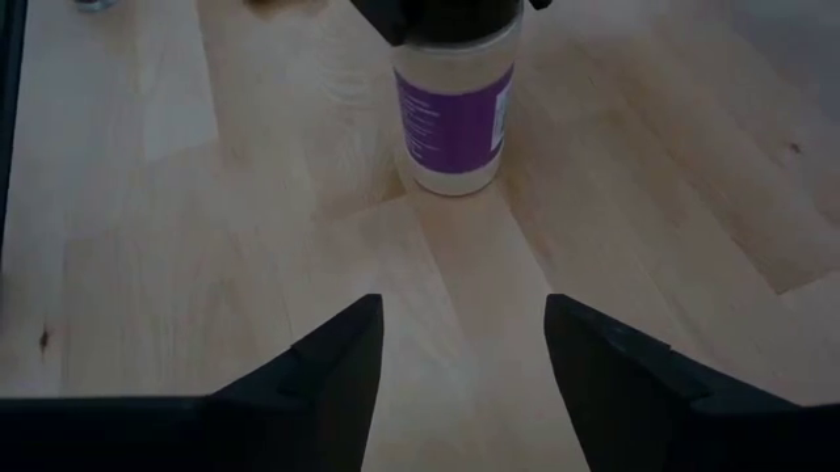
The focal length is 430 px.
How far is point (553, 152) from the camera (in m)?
0.221
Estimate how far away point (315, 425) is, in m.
0.059
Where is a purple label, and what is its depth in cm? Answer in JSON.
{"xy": [453, 123], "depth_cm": 15.8}
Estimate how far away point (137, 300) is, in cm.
20.0
